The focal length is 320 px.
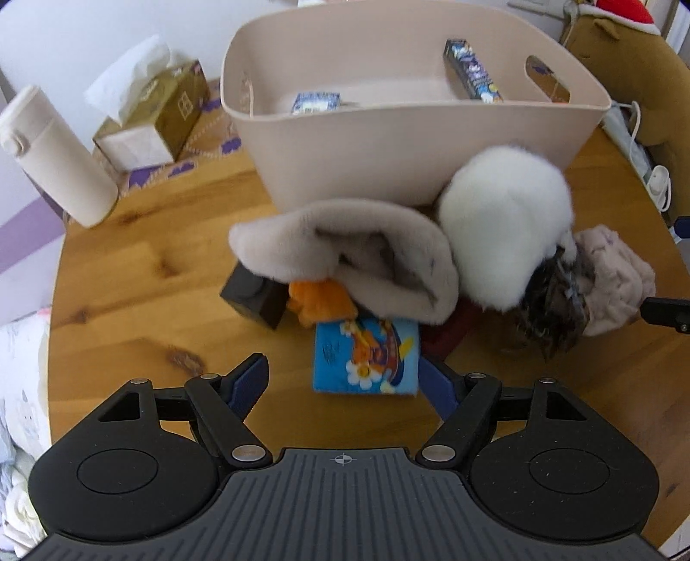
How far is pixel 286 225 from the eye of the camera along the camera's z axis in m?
0.145

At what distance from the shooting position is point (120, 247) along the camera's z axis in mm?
252

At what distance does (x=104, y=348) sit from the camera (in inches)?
8.51

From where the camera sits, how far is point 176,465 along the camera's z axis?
0.052 meters

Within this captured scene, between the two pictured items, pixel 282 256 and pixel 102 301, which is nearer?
pixel 282 256

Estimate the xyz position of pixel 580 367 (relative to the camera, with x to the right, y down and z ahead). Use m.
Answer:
(0.182, 0.062, 0.199)

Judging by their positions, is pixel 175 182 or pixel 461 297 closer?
pixel 461 297

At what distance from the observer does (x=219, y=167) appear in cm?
28.2

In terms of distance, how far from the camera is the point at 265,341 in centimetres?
22.2

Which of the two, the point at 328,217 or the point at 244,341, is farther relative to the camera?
the point at 244,341

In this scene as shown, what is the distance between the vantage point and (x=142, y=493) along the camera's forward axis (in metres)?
0.042

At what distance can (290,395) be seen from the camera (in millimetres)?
208

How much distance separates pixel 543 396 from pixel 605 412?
198 millimetres

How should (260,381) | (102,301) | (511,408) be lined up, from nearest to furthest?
(511,408) → (260,381) → (102,301)

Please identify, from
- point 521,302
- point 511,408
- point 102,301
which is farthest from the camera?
point 102,301

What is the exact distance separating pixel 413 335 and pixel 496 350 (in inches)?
2.71

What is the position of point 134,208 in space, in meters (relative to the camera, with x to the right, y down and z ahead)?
(-0.221, -0.082, 0.268)

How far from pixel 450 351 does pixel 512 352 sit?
53 mm

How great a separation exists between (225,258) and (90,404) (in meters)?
0.183

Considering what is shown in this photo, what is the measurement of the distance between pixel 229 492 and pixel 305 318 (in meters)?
0.149

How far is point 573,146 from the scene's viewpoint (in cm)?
19.1

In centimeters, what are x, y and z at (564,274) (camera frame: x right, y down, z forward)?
(12.7, -0.8, 15.9)

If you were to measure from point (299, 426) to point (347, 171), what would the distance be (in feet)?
0.552
